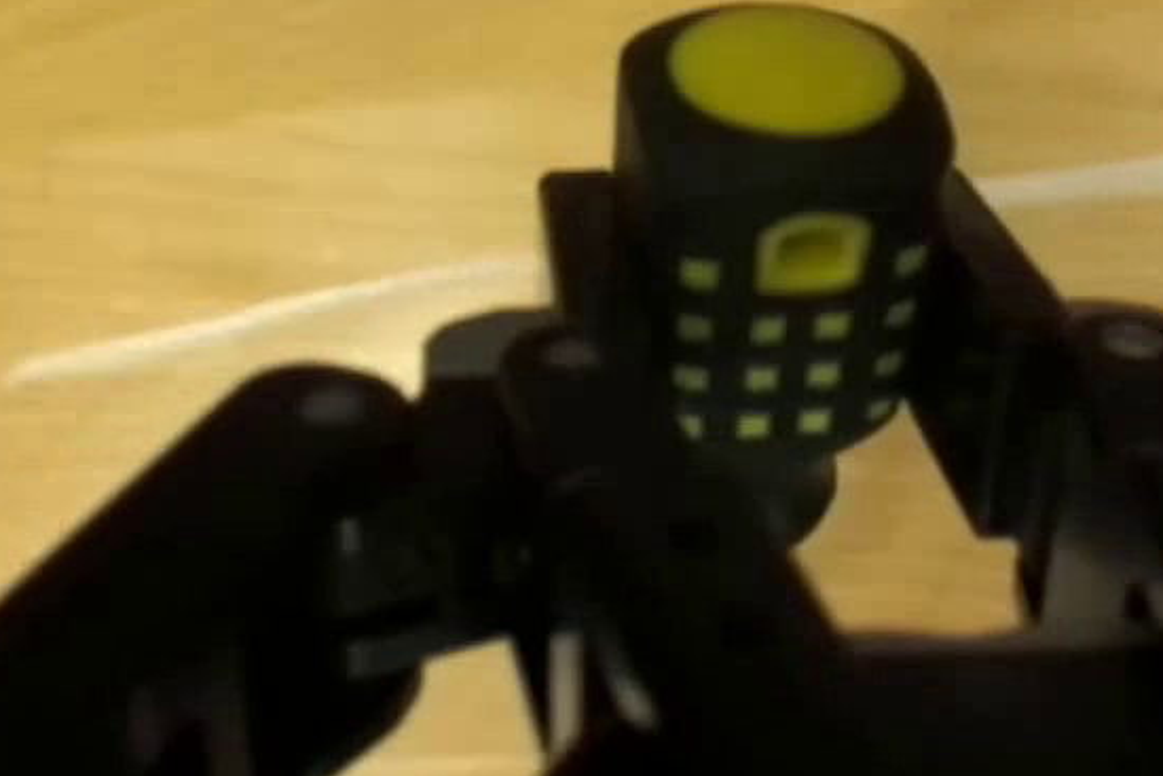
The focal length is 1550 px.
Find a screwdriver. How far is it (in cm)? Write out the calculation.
Position in the image: (779, 108)
Endpoints: (770, 467), (790, 6)
Apparent span = √((790 - 770)² + (467 - 6)²) = 461 px
Actual span ≈ 4.6 cm
Distance = focal length · actual span / apparent span = 1550 · 4.6 / 461 = 15.5 cm
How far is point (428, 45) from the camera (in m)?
0.232
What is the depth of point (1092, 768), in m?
0.083
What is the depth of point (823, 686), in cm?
8.2
